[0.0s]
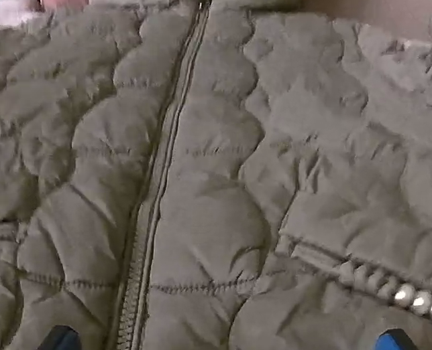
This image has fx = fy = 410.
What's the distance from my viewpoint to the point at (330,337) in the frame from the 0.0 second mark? Approx. 0.14 meters
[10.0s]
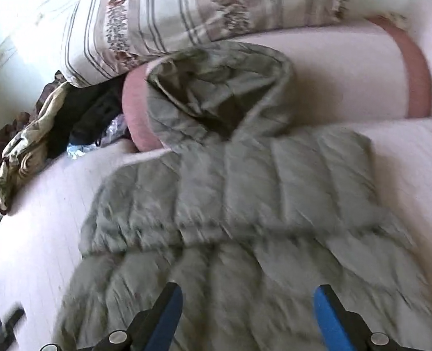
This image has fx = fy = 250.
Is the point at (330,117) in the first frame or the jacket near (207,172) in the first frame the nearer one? The jacket near (207,172) in the first frame
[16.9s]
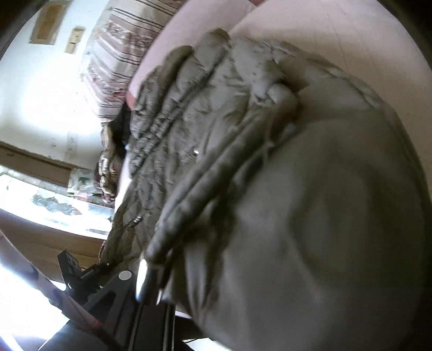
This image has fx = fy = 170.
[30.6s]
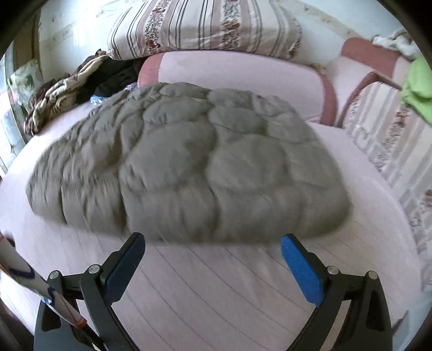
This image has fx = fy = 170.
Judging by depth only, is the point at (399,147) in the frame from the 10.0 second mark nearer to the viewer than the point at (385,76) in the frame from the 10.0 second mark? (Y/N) Y
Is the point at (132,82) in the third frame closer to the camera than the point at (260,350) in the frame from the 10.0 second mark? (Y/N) N
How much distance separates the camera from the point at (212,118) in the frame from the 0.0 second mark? Approx. 0.29 meters
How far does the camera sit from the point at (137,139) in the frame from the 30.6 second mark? Approx. 0.18 meters
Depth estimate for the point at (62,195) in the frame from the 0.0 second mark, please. Approx. 0.21 meters
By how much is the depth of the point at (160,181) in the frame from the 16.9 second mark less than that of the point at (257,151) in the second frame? 0.05 meters
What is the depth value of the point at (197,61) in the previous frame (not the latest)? Approx. 0.28 meters
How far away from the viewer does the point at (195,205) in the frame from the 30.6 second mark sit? Approx. 0.16 meters
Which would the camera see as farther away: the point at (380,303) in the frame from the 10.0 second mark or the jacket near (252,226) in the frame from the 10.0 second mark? The jacket near (252,226) in the frame from the 10.0 second mark
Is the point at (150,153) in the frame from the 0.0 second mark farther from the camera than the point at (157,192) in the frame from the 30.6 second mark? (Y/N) Y
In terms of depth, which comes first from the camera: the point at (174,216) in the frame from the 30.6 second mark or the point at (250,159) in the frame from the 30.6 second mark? The point at (174,216) in the frame from the 30.6 second mark
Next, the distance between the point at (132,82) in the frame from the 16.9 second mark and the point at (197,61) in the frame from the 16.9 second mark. Approx. 0.51 meters
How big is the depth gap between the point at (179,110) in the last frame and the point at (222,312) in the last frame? Approx. 0.07 meters
